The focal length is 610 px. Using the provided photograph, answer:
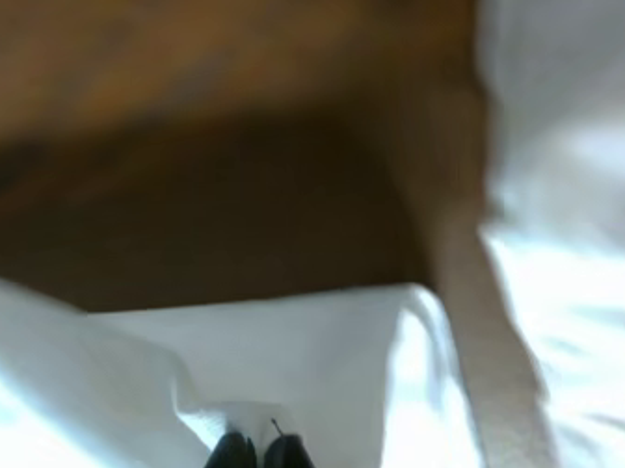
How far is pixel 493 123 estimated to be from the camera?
0.519 ft

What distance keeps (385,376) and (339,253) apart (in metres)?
0.04

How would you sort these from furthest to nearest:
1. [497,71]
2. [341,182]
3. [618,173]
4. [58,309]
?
[58,309], [341,182], [497,71], [618,173]

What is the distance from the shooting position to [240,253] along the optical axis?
0.18m

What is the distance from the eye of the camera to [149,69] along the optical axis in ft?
0.57

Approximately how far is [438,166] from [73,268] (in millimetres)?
122

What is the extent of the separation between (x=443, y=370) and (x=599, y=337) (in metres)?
0.04

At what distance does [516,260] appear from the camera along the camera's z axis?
0.14 m

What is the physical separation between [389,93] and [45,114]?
10.7cm

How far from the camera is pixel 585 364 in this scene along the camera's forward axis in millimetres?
155

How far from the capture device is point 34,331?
204 millimetres

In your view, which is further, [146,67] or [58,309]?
[58,309]

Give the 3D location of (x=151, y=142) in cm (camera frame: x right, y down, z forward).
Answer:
(-4.9, -2.8, 18.0)

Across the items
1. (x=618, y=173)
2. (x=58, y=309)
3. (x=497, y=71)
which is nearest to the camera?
(x=618, y=173)

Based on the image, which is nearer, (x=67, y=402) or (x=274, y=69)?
(x=274, y=69)

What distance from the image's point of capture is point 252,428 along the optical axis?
19.1 centimetres

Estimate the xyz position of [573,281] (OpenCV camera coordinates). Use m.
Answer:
(0.059, 0.011, 0.143)

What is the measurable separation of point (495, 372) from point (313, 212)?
0.225 ft

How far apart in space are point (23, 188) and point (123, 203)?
3.8cm

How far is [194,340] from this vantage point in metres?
0.19

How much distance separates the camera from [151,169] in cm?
18.2

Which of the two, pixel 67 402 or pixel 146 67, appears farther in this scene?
pixel 67 402

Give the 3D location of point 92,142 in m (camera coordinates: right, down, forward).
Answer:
(-0.069, -0.029, 0.184)
